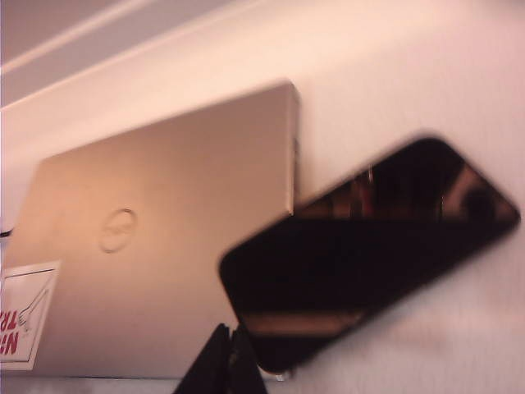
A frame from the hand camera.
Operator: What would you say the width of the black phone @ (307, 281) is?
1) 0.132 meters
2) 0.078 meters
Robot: 2)
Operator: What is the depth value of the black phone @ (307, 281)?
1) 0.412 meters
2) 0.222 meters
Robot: 2)
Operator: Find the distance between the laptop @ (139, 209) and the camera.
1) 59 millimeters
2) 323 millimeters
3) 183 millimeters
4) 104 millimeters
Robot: 2)
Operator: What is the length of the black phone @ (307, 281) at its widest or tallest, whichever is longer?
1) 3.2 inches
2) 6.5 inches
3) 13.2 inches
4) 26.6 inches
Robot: 2)
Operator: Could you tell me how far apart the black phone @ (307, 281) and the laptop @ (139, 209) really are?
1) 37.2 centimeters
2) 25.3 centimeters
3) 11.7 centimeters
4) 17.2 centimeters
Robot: 4)
